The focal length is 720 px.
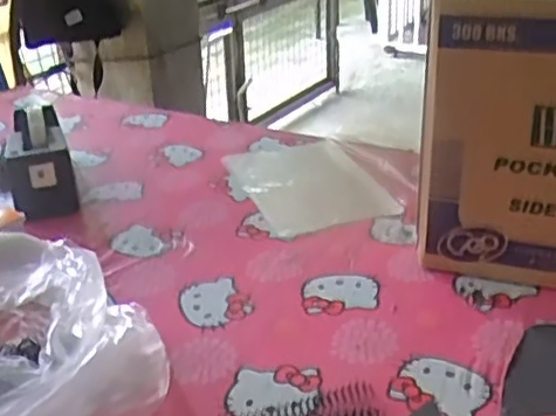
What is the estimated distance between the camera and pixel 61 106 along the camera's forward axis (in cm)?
133.1

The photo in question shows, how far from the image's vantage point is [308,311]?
742mm

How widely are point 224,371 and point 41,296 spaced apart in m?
0.205

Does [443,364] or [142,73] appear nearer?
[443,364]

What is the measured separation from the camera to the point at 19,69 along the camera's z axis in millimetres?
2265

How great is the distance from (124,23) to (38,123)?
4.443 feet

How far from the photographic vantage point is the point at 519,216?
0.724 meters

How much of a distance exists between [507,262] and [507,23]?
24.3 centimetres

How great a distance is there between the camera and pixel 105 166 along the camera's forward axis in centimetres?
107.3

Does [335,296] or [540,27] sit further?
[335,296]

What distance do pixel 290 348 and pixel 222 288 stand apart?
137 mm

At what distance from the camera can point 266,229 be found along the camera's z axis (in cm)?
89.2

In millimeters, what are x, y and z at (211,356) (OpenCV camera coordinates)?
(-63, 140, 681)

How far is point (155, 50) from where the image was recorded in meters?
2.344

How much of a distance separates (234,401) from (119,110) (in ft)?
2.730

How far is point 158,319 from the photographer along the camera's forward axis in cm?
72.4

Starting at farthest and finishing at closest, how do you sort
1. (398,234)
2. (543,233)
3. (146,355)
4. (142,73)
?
(142,73), (398,234), (543,233), (146,355)

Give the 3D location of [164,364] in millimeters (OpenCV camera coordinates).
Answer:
(-98, 135, 625)

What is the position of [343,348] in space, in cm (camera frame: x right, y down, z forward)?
(6.1, 13.1, 67.2)

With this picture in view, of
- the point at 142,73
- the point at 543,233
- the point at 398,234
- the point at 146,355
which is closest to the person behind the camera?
the point at 146,355

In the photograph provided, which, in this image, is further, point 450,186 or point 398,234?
point 398,234

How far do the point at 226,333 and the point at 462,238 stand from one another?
26.4 cm

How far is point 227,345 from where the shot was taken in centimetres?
69.4
